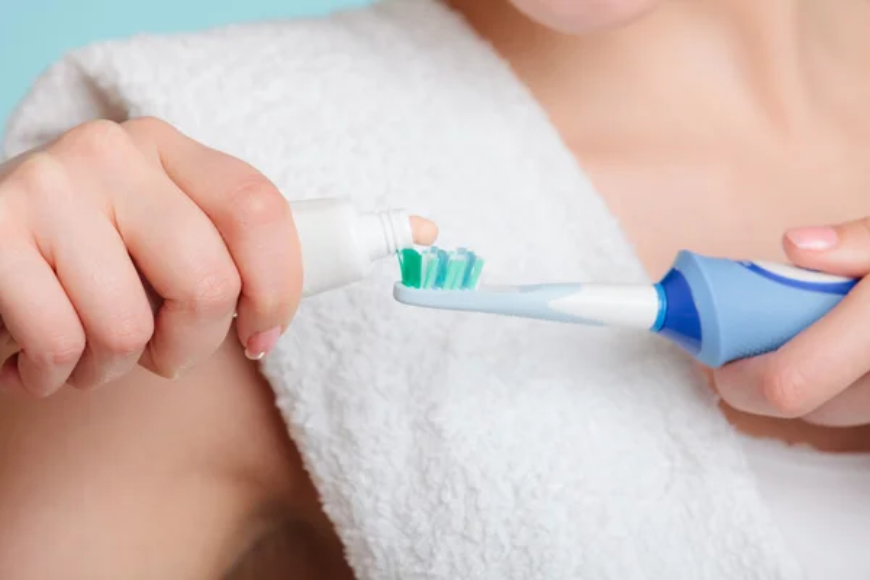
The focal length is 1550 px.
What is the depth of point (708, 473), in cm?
49.2
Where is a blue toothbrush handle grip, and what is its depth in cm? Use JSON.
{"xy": [746, 305], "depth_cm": 45.1}
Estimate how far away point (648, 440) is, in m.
0.496
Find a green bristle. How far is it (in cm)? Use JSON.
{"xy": [440, 268], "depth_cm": 43.2}
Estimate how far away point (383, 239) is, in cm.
40.2
